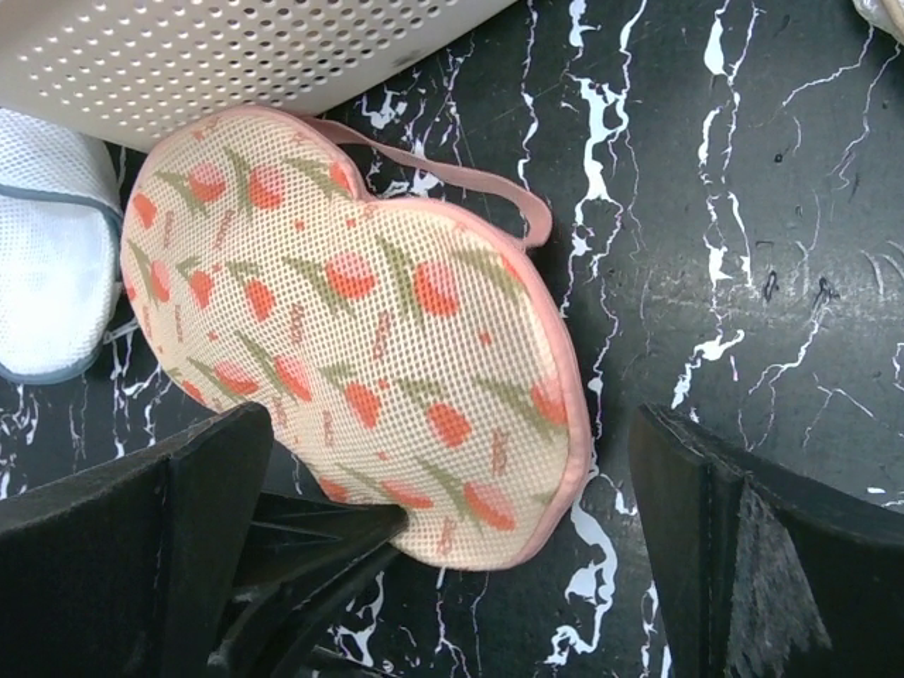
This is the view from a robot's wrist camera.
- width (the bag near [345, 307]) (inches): 6.9
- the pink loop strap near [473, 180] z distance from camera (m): 0.328
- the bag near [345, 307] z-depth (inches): 11.3
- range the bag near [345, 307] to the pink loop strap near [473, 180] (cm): 10.1
